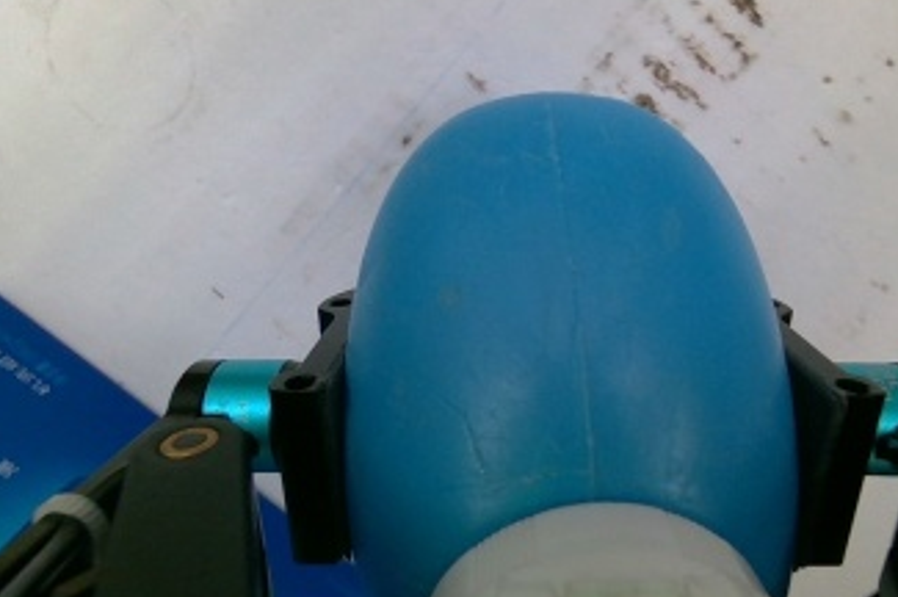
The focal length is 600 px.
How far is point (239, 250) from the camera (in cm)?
22.5
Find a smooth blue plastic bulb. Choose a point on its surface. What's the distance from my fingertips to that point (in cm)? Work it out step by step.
Where the fingertips would meet: at (545, 357), depth ≈ 11.4 cm
Smooth blue plastic bulb: at (570, 374), depth ≈ 7.1 cm
Forward = object depth - fingertip depth = 7.1 - 11.4 = -4.3 cm
Right of the fingertips ≈ -0.1 cm
Down from the fingertips ≈ -0.1 cm
Total distance = √(forward² + right² + down²) = √((-4.3)² + (-0.1)² + (-0.1)²) = 4.3 cm
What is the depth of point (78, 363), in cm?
23.3
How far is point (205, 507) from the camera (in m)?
0.062
